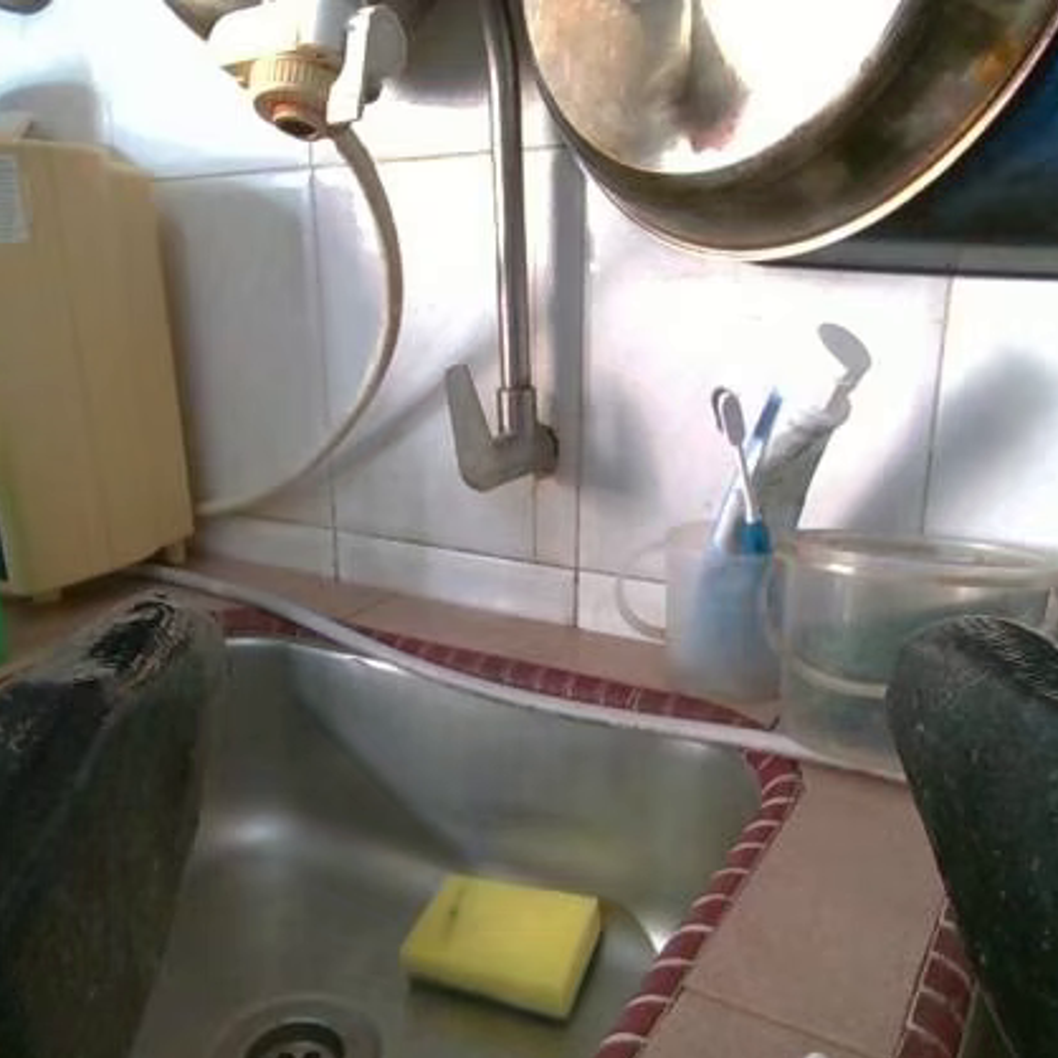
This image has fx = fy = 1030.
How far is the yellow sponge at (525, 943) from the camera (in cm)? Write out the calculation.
Actual size ~ 9.4 cm
Edges: (424, 913), (589, 962)
Size in pixels = sqrt((589 - 424)**2 + (962 - 913)**2) = 172 px
Distance = focal length * actual size / size in pixels = 1030 * 9.4 / 172 = 56.3 cm
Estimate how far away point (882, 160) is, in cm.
41.1
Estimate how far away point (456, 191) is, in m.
0.586
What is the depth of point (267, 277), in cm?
67.9
